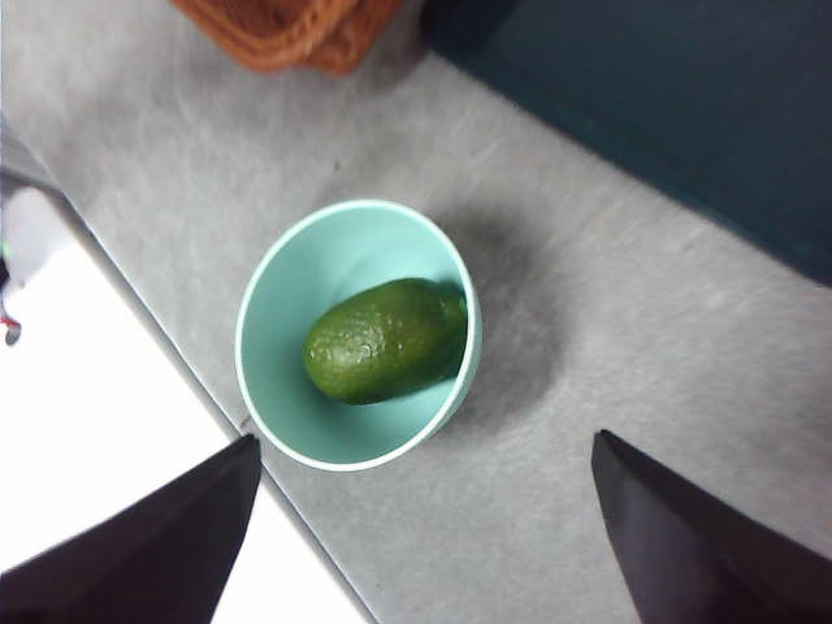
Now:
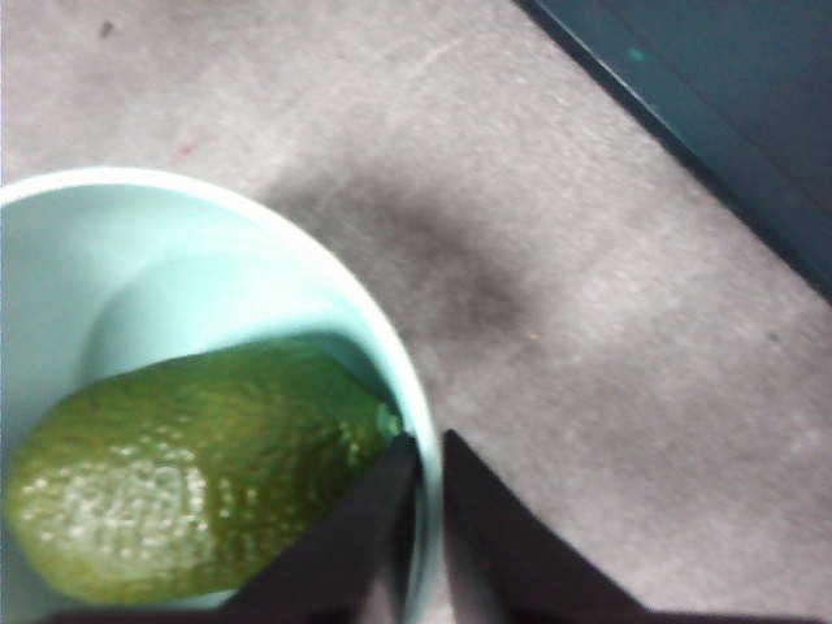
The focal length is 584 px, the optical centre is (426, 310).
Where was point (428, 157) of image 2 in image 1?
[494, 193]
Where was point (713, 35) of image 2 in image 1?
[628, 108]
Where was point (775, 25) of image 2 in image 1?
[658, 97]
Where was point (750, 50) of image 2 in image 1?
[647, 110]
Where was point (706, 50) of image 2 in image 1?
[625, 115]
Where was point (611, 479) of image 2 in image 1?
[609, 339]
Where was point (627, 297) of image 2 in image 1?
[605, 241]
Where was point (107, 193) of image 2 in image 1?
[350, 213]
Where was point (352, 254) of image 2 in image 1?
[460, 247]
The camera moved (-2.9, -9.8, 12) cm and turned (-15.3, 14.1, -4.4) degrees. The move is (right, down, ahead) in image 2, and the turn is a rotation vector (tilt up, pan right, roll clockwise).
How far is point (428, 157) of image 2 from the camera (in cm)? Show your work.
Same point in image 1: (494, 193)
Lens distortion: small
Without the rotation = (494, 193) rotated by (15.3, -14.1, 4.4) degrees = (365, 17)
Parallax in y = 17 - 157 = -140 px
Pixels from centre = 17 - 310 = -293 px
Depth = (focal length * move down - pixels from centre * move ahead) / parallax = (584 * (-9.8) - (-293) * 12) / (-140) = (-5723.2 - (-3516)) / (-140) = -2207.2 / (-140) = 15.8 cm
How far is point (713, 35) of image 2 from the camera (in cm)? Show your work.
Same point in image 1: (628, 108)
Lens distortion: small
Without the rotation = (628, 108) rotated by (15.3, -14.1, 4.4) degrees = (514, -58)
Parallax in x = 514 - 713 = -199 px
Pixels from centre = 514 - 426 = 88 px
Depth = (focal length * move right - pixels from centre * move ahead) / parallax = (584 * (-2.9) - 88 * 12) / (-199) = (-1693.6 - 1056) / (-199) = -2749.6 / (-199) = 13.8 cm
